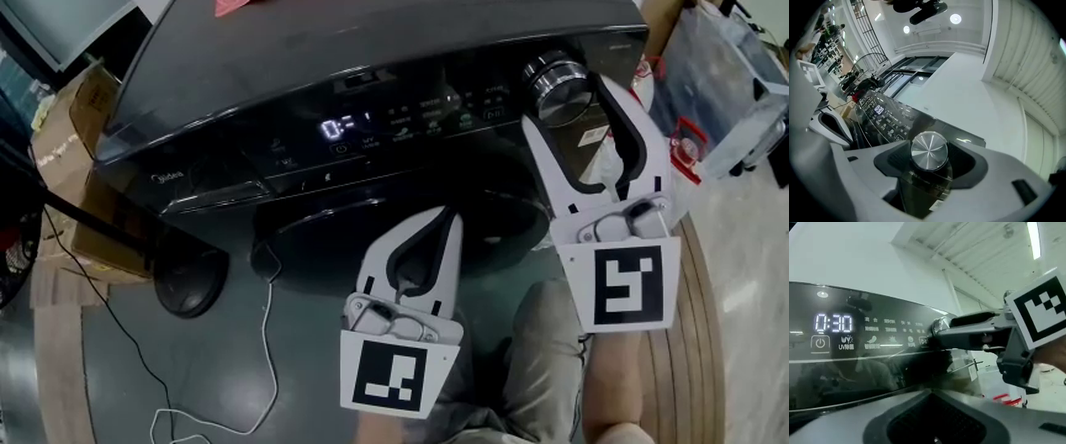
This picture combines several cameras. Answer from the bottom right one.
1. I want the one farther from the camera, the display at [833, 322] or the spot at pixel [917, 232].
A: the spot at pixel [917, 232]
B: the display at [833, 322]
A: the spot at pixel [917, 232]
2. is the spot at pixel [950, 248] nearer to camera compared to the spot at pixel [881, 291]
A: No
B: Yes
A: No
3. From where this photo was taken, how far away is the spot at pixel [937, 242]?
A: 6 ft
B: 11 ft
A: 6 ft
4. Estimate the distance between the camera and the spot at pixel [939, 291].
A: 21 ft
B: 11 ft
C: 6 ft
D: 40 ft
C: 6 ft
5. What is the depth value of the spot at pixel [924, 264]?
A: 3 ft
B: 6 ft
B: 6 ft
